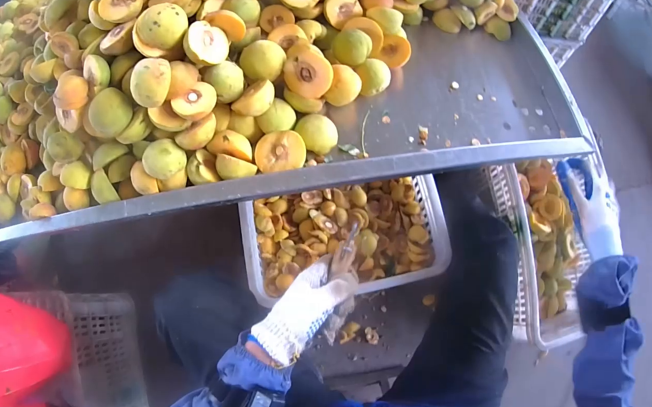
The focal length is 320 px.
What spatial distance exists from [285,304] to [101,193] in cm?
30.3

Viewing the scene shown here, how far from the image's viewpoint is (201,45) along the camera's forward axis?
33.7 centimetres

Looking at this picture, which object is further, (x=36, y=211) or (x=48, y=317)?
(x=48, y=317)

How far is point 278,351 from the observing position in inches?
12.07

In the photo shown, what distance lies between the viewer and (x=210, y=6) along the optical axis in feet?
1.238

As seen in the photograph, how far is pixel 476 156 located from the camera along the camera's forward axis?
1.325ft

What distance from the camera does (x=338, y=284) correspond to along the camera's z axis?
345 mm

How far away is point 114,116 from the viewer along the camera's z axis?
0.329m

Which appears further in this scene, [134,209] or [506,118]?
[506,118]

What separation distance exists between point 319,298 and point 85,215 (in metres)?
0.356

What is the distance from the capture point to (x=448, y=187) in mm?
887

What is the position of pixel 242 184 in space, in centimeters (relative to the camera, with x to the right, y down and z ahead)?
(-10.1, -2.4, 38.0)

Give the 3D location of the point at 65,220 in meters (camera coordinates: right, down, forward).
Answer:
(-0.394, 0.023, 0.367)

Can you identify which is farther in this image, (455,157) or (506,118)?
(506,118)

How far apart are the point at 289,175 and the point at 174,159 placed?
0.146m

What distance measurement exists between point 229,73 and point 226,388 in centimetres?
37.8

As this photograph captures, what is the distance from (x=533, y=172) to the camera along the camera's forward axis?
30.29 inches

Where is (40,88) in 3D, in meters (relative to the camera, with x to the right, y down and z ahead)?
(-0.523, -0.230, 0.389)

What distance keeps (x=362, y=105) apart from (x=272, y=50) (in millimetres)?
170

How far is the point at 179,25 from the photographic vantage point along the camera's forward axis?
1.047 ft

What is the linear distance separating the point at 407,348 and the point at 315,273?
0.522m
